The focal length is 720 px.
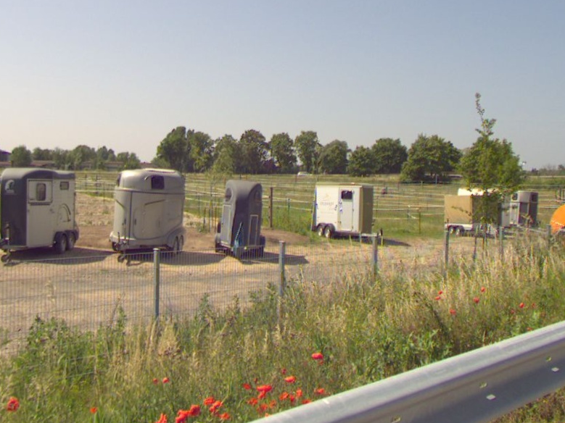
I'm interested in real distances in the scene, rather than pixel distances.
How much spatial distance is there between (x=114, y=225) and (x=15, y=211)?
132 inches

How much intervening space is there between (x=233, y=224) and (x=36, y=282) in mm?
8522

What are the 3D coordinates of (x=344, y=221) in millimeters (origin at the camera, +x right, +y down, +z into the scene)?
(2843, 431, 35175)

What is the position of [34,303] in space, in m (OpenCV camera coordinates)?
(-5.35, 1.92, 15.03)

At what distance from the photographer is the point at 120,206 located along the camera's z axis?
22852 millimetres

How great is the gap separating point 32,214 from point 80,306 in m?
7.66

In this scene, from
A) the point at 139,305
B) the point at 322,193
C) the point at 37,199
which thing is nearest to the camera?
the point at 139,305

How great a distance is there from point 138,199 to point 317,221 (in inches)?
630

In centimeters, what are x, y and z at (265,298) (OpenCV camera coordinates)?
(-29, 130, 1134)

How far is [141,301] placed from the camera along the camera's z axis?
630 inches

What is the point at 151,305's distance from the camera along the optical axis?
15.6m

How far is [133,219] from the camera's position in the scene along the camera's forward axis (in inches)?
889

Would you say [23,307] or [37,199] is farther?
[37,199]

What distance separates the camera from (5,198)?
21.1 meters

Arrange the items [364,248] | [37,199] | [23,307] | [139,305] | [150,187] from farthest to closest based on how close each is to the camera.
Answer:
[364,248]
[37,199]
[150,187]
[139,305]
[23,307]

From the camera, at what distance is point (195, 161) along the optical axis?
3064 centimetres

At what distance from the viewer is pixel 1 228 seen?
2110 centimetres

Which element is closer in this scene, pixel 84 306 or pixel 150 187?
pixel 84 306

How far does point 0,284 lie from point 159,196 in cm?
695

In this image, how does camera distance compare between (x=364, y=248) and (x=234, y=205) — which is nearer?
(x=234, y=205)

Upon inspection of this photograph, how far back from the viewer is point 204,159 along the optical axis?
30669mm

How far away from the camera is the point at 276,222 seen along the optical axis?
38.5 metres

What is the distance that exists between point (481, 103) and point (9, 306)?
40.3 feet
